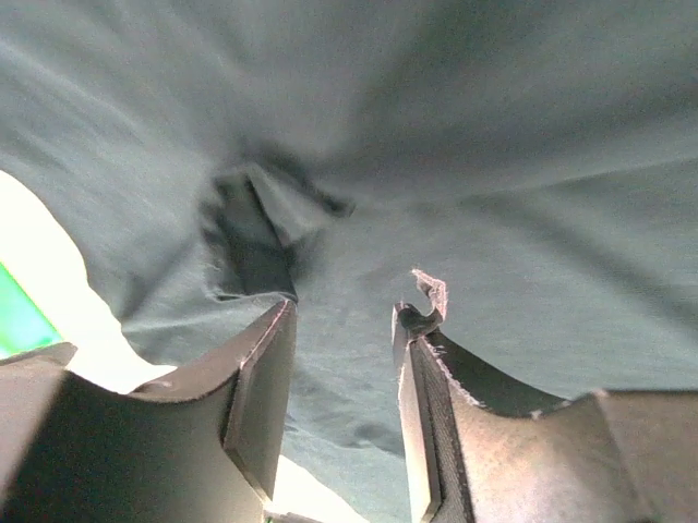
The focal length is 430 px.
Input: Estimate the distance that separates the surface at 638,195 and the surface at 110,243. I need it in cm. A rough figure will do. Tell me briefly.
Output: 31 centimeters
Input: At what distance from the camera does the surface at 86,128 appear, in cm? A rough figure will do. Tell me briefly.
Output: 22 centimeters or so.
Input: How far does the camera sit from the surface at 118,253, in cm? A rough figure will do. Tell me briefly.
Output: Somewhere near 30 centimeters.
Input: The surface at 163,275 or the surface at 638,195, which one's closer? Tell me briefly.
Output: The surface at 638,195, it seems.
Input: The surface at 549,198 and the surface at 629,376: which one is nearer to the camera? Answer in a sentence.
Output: The surface at 549,198 is closest.
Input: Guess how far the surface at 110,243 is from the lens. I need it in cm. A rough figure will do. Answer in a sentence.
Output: The surface at 110,243 sits about 30 centimeters away.
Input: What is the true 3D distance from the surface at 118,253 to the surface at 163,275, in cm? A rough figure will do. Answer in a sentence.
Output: The distance is about 4 centimeters.
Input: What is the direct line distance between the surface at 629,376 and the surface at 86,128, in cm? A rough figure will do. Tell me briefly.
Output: Just about 29 centimeters.
